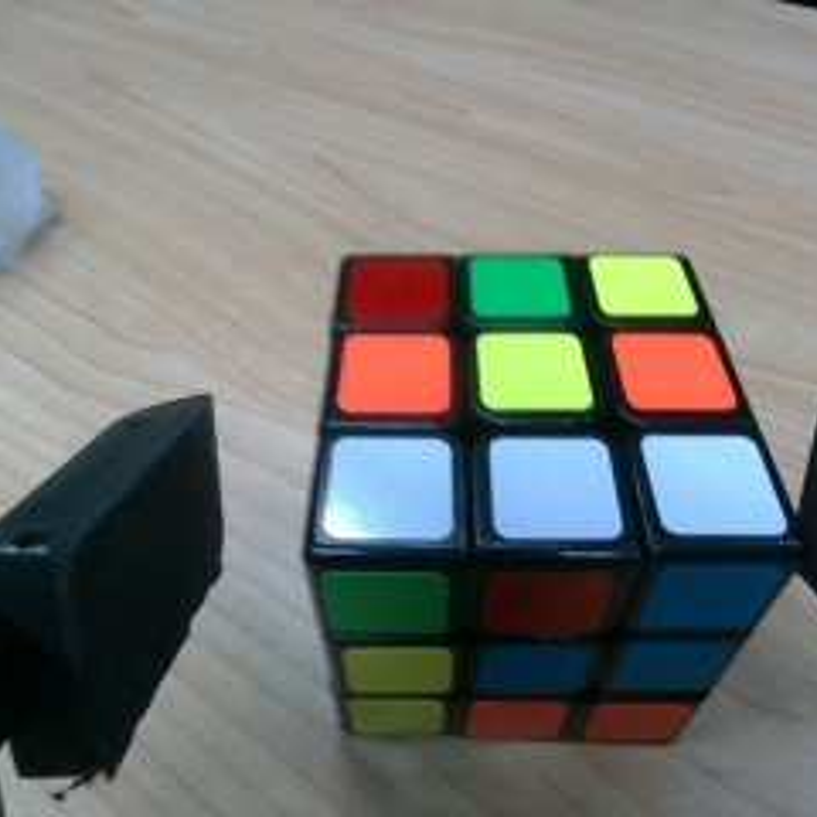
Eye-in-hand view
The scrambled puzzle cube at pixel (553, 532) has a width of 4.8 centimetres.
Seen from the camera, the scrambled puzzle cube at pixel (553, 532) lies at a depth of 7.3 centimetres.
